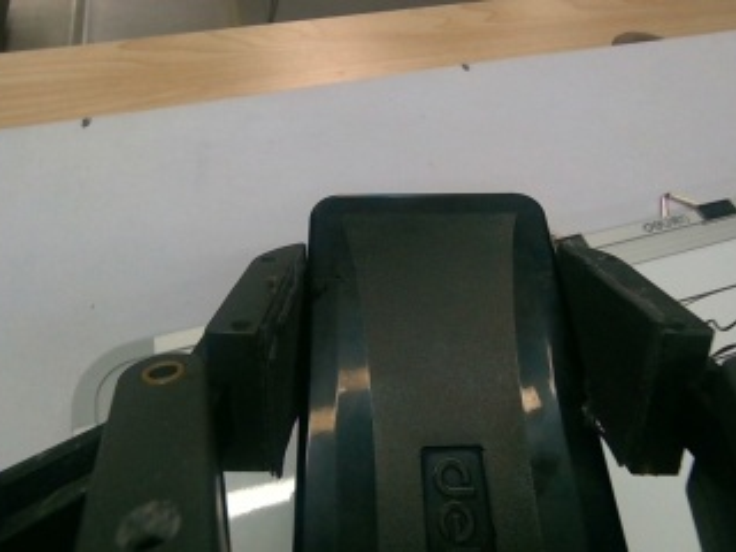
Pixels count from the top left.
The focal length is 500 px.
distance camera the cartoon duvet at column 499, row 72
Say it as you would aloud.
Cartoon duvet not found
